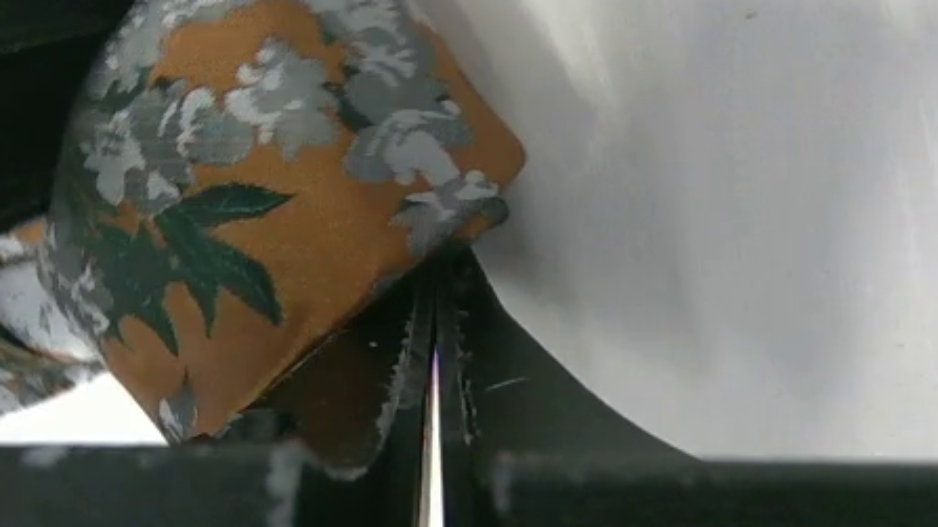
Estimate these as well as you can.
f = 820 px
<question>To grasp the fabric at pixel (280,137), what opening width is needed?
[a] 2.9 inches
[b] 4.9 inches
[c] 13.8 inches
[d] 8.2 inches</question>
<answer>[a]</answer>
